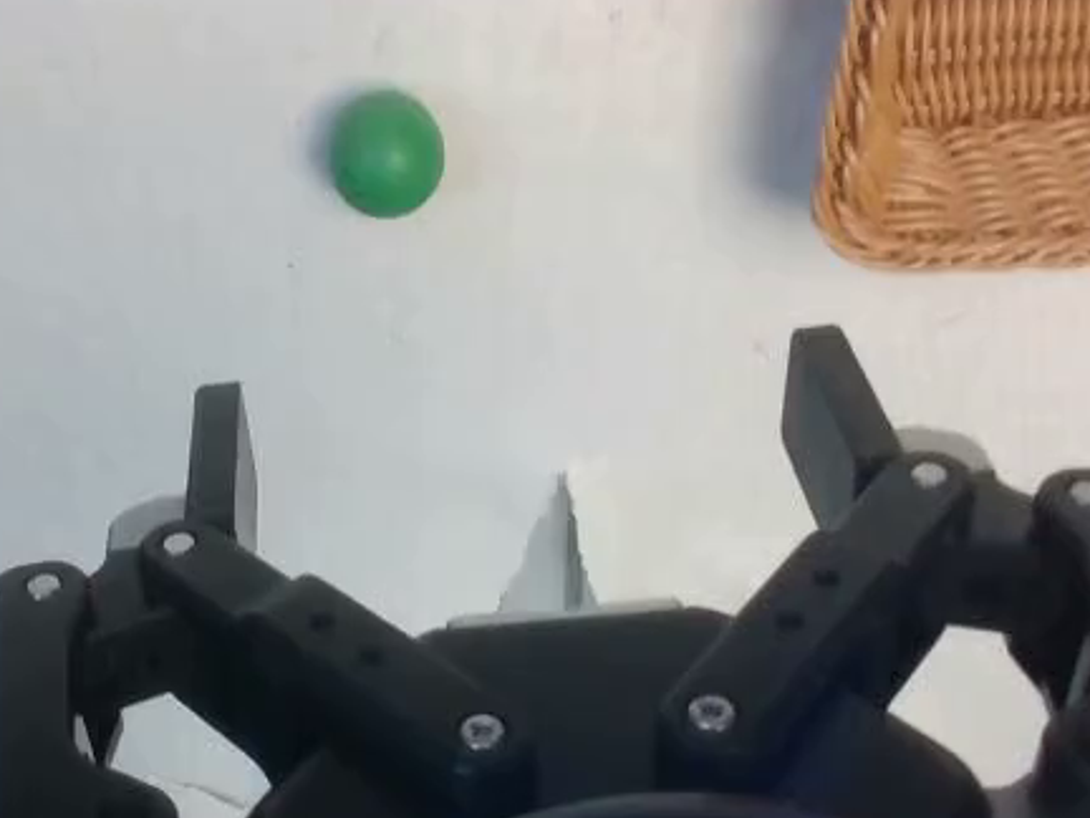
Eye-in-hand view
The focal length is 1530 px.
Question: Quick one: depth of the basket?
A: 22 in
B: 12 in
Answer: A: 22 in

Question: Is the green ball small enough across to fit a 1 in opening?
A: No
B: Yes
Answer: A: No

Question: Depth reading at the green ball?
A: 15 in
B: 22 in
Answer: B: 22 in

